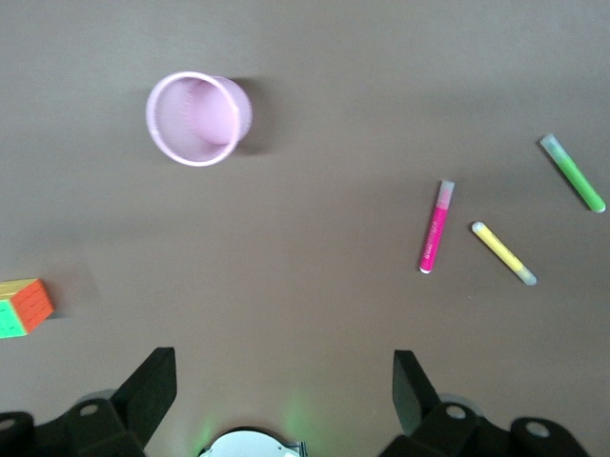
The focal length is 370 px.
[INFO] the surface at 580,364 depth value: 23.2 in.
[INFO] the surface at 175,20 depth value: 16.2 in.
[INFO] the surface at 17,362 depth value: 24.0 in.
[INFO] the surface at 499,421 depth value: 25.2 in.
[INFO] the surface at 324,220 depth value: 19.8 in.
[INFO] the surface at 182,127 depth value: 16.8 in.
